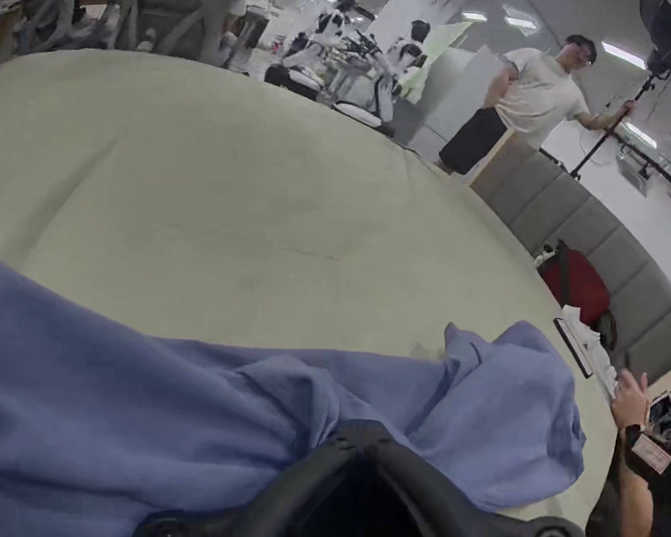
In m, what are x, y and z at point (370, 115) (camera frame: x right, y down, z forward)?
(0.325, -1.596, 2.598)

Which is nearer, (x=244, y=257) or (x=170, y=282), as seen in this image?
(x=170, y=282)

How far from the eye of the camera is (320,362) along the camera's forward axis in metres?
0.127

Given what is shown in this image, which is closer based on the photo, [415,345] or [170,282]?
[170,282]

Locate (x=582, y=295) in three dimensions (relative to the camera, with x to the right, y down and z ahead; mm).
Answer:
(706, 53, 581)

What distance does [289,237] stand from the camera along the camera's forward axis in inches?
8.69

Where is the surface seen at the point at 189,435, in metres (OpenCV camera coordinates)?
(-0.057, 0.060, 0.082)

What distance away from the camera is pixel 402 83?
8.378ft

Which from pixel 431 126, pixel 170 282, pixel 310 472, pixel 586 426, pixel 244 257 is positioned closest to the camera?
pixel 310 472

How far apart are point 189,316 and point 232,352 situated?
3.9 centimetres

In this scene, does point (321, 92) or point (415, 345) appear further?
point (321, 92)

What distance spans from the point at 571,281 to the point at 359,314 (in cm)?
79.3

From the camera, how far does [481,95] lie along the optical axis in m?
2.459

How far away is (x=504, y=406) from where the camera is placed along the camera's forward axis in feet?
0.401

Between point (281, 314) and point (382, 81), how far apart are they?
3.004 meters

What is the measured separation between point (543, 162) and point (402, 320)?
1.102m

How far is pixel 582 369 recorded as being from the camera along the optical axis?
39.7 cm

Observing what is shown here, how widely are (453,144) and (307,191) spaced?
1453mm

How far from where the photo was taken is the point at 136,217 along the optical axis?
15.8 cm

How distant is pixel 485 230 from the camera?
26.15 inches

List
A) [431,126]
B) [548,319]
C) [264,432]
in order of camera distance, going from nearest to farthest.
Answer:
1. [264,432]
2. [548,319]
3. [431,126]

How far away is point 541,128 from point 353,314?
1689 millimetres

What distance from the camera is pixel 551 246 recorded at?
2.589 ft
